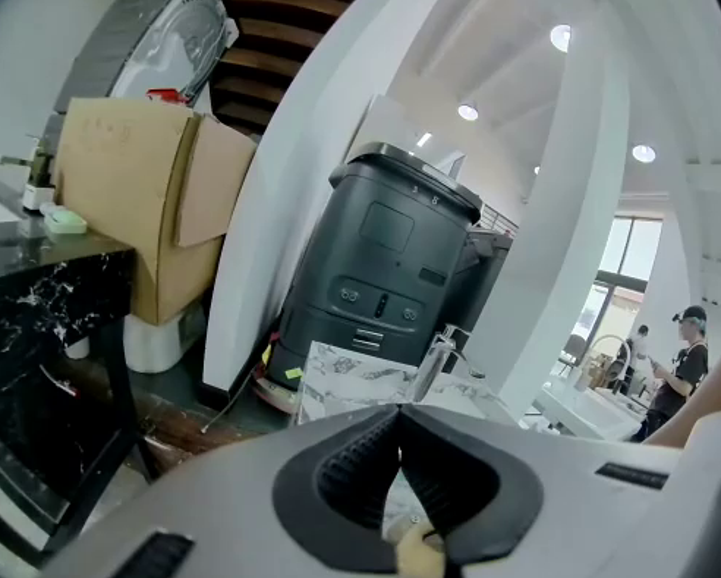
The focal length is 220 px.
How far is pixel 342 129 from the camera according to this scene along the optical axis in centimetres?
103.5

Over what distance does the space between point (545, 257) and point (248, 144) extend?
34.24 inches

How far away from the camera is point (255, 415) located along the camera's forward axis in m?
0.726

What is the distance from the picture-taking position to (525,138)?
3734mm

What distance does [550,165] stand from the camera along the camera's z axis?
55.7 centimetres

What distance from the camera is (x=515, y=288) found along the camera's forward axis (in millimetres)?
601

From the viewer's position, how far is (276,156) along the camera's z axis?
53.9 centimetres

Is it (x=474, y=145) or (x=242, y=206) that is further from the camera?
(x=474, y=145)

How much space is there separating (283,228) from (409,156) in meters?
0.506

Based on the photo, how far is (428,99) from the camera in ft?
12.838

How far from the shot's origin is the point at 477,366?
656 mm

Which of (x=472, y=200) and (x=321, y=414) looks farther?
(x=472, y=200)

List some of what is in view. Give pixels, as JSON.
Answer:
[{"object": "person", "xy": [686, 360]}]

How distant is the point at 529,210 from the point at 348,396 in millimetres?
811

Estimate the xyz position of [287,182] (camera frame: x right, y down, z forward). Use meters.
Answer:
(-0.226, -0.321, 0.639)

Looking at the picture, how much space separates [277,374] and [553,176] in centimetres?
121.3

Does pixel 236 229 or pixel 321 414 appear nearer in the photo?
pixel 321 414

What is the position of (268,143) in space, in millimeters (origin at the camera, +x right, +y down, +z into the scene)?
(-255, -387, 528)
